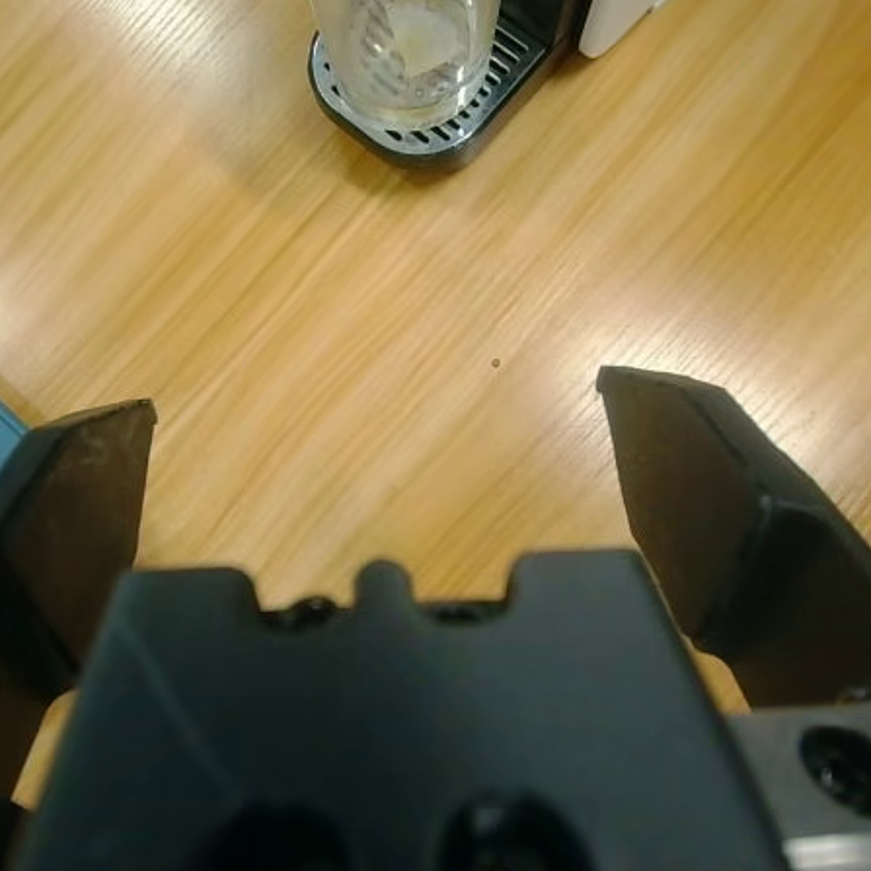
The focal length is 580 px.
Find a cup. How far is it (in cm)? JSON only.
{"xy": [408, 4], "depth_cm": 17.3}
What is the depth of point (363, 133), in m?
0.240
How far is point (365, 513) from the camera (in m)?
0.247
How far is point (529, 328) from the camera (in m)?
0.249
